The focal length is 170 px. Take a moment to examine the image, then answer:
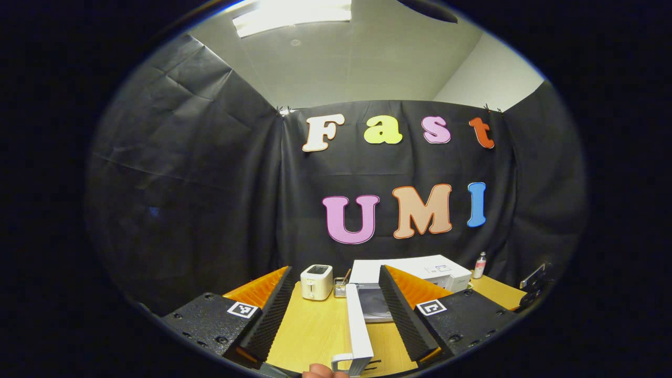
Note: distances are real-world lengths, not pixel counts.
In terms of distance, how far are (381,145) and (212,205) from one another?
0.91 metres

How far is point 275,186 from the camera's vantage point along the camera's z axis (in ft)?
3.00

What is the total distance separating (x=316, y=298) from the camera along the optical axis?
574 millimetres

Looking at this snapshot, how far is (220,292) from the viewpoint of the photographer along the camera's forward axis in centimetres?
42.7

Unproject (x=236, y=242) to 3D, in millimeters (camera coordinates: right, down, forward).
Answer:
(-431, 241, 604)

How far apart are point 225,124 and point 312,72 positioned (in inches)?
58.55

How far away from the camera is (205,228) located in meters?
0.47

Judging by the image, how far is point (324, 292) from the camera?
59.1 cm

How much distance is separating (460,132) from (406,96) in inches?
54.17

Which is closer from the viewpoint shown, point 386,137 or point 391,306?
point 391,306

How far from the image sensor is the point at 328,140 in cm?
98.5

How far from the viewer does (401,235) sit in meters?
0.77

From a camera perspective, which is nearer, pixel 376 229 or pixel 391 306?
pixel 391 306

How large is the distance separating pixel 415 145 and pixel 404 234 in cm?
56.9

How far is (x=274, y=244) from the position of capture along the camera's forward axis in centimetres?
86.2

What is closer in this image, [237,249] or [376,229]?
[237,249]

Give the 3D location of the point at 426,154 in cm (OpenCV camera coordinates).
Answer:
(51.1, -24.9, 84.0)
